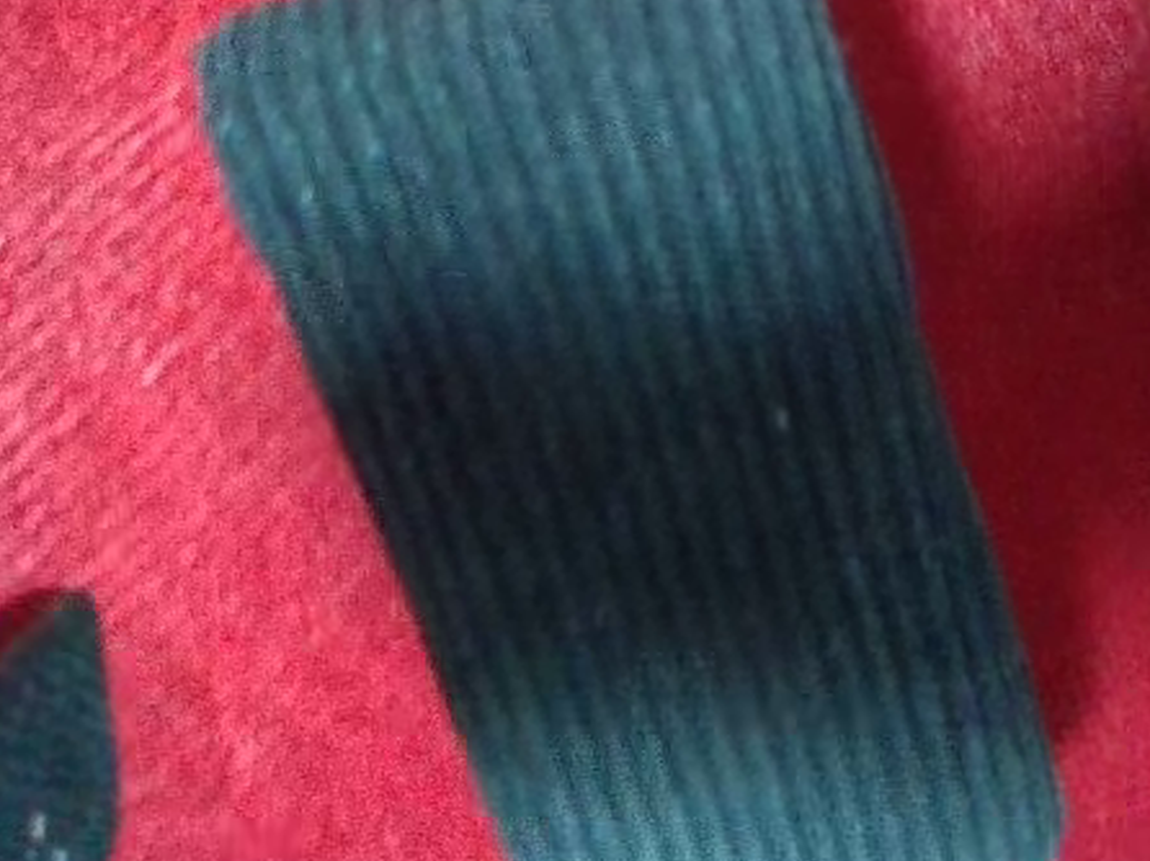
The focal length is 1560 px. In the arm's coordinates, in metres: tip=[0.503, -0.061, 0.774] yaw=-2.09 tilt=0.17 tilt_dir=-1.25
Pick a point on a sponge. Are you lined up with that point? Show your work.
Sponge: pixel (633, 387)
Going straight down, the gripper lands at: (659, 568)
Error right in the image ≈ -0.002 m
Error up in the image ≈ 0.017 m
Image right, in the arm's axes = (cos(yaw), sin(yaw)) = (cos(-2.09), sin(-2.09)) = (-0.496, -0.868)
Image up, in the arm's axes = (-sin(yaw), cos(yaw)) = (0.868, -0.496)
Move = error right * image right + error up * image up = -0.002 * (-0.496, -0.868) + 0.017 * (0.868, -0.496) = (0.016, -0.007) m
Target = tip + move = (0.503, -0.061) + (0.016, -0.007) = (0.519, -0.068) m
Distance to move = sqrt(0.016^2 + (-0.007)^2) = 0.017 m
Lined up (within 0.02 m)? 0.017 < 0.02, so yes
